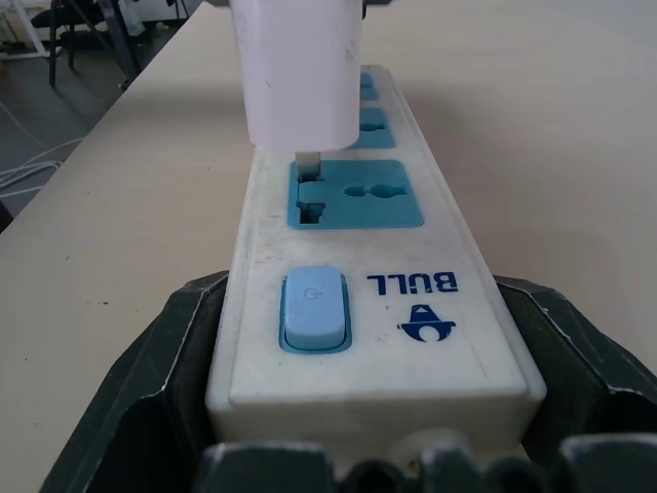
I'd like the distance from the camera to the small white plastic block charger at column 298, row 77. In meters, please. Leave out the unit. 0.072
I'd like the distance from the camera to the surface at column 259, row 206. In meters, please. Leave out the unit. 0.098
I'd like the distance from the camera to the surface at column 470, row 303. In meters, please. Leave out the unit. 0.073
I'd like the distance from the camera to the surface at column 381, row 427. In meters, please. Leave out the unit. 0.065
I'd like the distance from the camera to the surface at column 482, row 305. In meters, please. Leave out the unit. 0.073
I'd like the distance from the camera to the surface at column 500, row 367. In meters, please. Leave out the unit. 0.064
